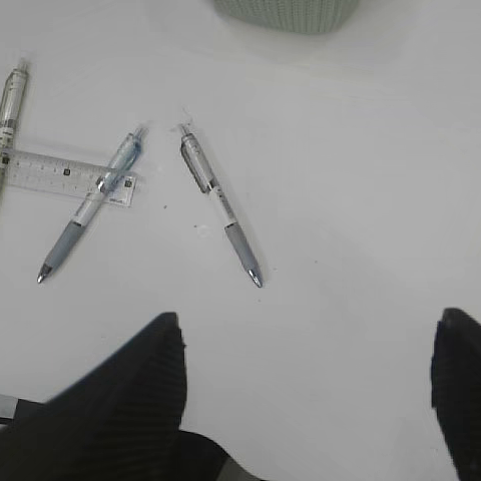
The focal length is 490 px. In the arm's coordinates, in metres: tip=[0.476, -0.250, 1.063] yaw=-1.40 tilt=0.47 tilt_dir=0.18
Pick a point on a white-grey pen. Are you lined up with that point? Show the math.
White-grey pen: at (220, 205)
Spot straight below the gripper: (303, 268)
Error right in the image ≈ -0.066 m
Error up in the image ≈ 0.052 m
Image right, in the arm's axes = (cos(yaw), sin(yaw)) = (cos(-1.40), sin(-1.40)) = (0.170, -0.985)
Image up, in the arm's axes = (-sin(yaw), cos(yaw)) = (0.985, 0.170)
Move = error right × image right + error up × image up = -0.066 × (0.170, -0.985) + 0.052 × (0.985, 0.170) = (0.040, 0.074) m
Target = tip + move = (0.476, -0.250) + (0.040, 0.074) = (0.516, -0.176) m
Distance to move = √(0.040² + 0.074²) = 0.084 m
Lined up (within 0.02 m)? 0.084 ≥ 0.02, so no
